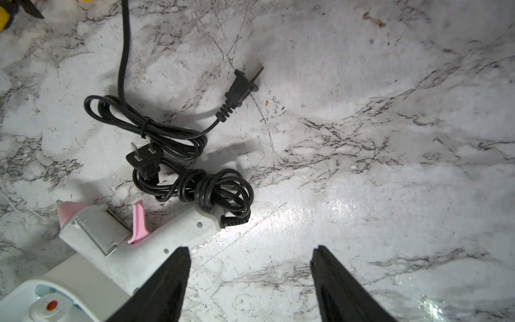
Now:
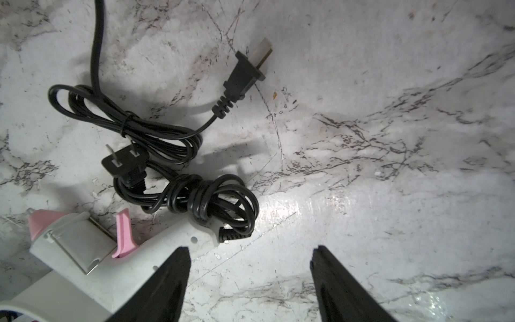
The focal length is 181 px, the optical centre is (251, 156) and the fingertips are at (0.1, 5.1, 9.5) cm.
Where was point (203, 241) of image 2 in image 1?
[207, 225]
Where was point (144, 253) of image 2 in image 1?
[156, 238]
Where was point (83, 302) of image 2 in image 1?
[103, 281]
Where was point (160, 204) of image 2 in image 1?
[171, 193]
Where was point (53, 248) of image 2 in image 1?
[79, 233]
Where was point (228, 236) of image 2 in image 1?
[228, 223]
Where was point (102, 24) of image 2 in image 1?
[128, 47]
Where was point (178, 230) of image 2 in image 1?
[186, 216]
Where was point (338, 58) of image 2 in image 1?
[316, 74]
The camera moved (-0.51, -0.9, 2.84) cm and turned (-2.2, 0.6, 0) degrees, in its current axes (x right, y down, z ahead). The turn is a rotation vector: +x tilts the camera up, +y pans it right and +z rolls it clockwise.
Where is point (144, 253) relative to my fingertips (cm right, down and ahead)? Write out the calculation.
In image 1: (156, 238)
Lens distortion: small
Without the rotation = (156, 238) rotated by (2.2, -0.6, 0) degrees = (155, 230)
Parallax in y = 230 - 253 = -23 px
Pixels from centre = 230 - 156 = 74 px
Depth = (focal length × move down - pixels from centre × move ahead) / parallax = (181 × (-0.9) - 74 × 2.84) / (-23) = (-162.9 - 210.16) / (-23) = -373.06 / (-23) = 16.2 cm
Right of the camera ≈ -9.6 cm
Down from the camera ≈ 8.2 cm
From the fingertips = (right, down, depth) - fingertips = (-9.6, 8.2, 16.2) - (0.1, 5.1, 9.5) = (-9.7, 3.1, 6.7) cm
Would the fingertips close on that exact spot? no
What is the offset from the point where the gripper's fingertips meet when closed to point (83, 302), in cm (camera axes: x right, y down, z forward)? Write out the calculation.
In image 1: (103, 281)
Lens distortion: small
Without the rotation = (103, 281) rotated by (2.2, -0.6, 0) degrees = (104, 272)
Parallax in y = 272 - 302 = -30 px
Pixels from centre = 272 - 156 = 116 px
Depth = (focal length × move down - pixels from centre × move ahead) / parallax = (181 × (-0.9) - 116 × 2.84) / (-30) = (-162.9 - 329.44) / (-30) = -492.34 / (-30) = 16.4 cm
Right of the camera ≈ -15.3 cm
Down from the camera ≈ 12.4 cm
From the fingertips = (right, down, depth) - fingertips = (-15.3, 12.4, 16.4) - (0.1, 5.1, 9.5) = (-15.4, 7.3, 6.9) cm
Would the fingertips close on that exact spot? no
